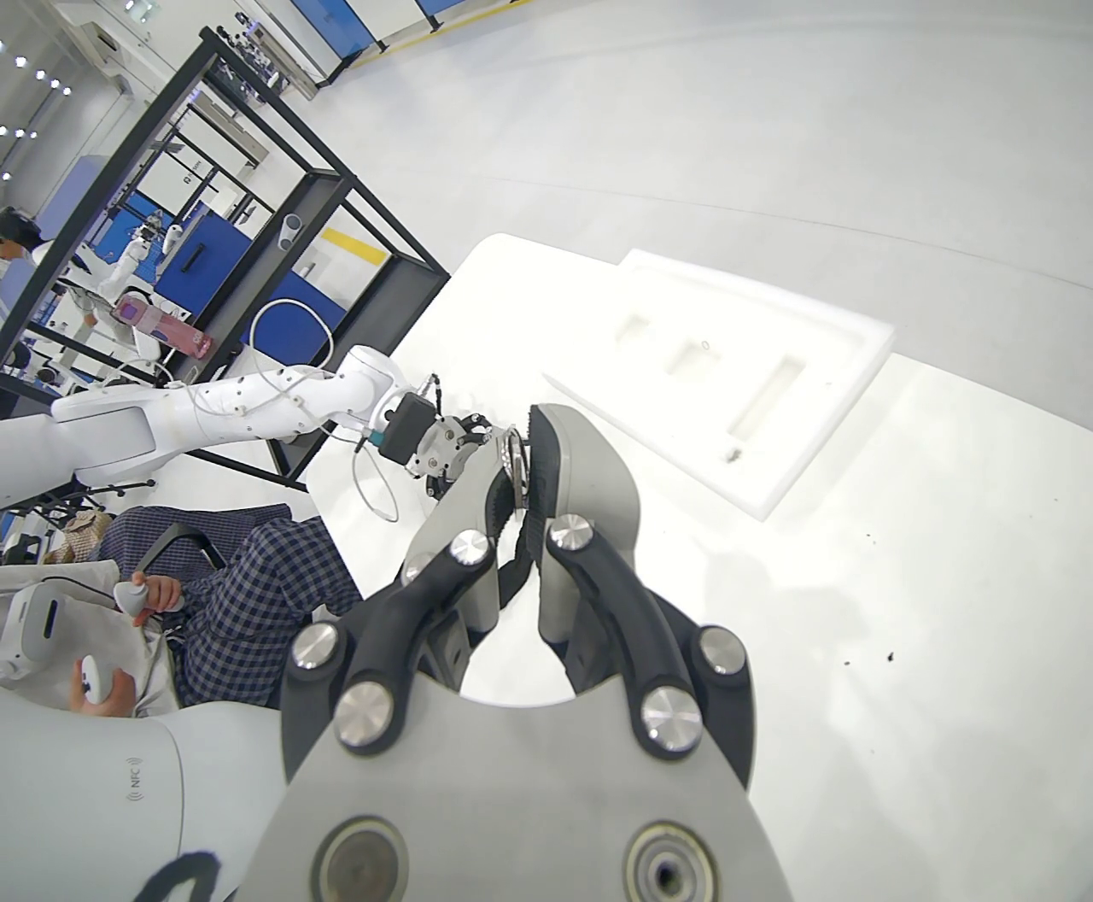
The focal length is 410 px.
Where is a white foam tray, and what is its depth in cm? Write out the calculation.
Position in the image: (734, 377)
Opposite edges: (657, 453), (767, 285)
Span in pixels = sqrt((767 - 657)^2 + (453 - 285)^2) = 201 px
Actual span ≈ 21.0 cm
Distance from the camera = focal length * actual span / span in pixels = 410 * 21.0 / 201 = 42.8 cm
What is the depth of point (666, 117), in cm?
155.4
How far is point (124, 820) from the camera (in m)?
0.273
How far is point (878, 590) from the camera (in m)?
0.310
